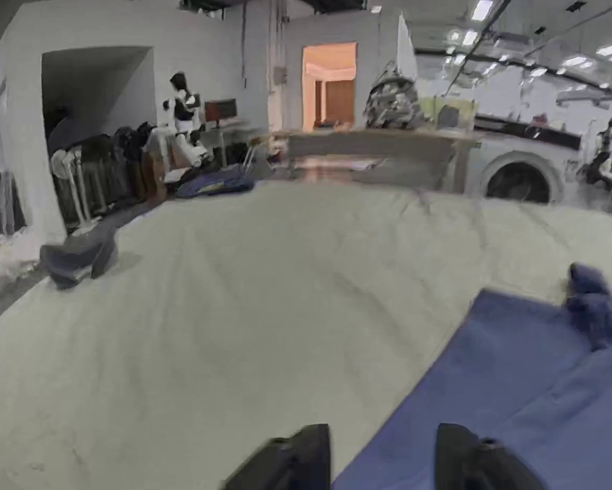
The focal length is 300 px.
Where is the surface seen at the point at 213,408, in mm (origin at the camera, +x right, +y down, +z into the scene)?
(-96, 150, 256)

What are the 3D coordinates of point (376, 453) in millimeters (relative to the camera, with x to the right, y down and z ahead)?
(49, 165, 195)

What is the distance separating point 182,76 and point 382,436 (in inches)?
160.55

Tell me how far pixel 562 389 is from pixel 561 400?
1.5 cm

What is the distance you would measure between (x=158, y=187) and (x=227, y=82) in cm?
261.2

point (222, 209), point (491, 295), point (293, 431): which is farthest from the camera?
point (222, 209)

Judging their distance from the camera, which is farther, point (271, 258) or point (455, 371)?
point (271, 258)

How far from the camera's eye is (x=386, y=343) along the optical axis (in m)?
0.311

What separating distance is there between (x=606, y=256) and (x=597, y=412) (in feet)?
1.551

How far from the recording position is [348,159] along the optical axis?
1.419 metres

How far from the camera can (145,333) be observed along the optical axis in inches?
14.32

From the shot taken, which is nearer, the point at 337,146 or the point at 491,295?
the point at 491,295

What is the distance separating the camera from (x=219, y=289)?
17.38 inches

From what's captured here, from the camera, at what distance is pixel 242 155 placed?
534.4cm

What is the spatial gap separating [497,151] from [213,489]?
1.531 m

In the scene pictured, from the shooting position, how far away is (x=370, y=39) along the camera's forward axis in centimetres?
519.6

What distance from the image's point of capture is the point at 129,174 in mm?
4172

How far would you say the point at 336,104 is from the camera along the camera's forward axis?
603.3 cm

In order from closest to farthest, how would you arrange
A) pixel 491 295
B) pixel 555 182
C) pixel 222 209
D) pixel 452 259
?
pixel 491 295 < pixel 452 259 < pixel 222 209 < pixel 555 182

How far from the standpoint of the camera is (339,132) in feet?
4.011

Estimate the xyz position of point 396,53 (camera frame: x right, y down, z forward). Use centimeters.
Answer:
(155.0, -392.9, 516.5)

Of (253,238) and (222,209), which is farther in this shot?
(222,209)

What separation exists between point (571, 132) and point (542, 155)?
21.2cm
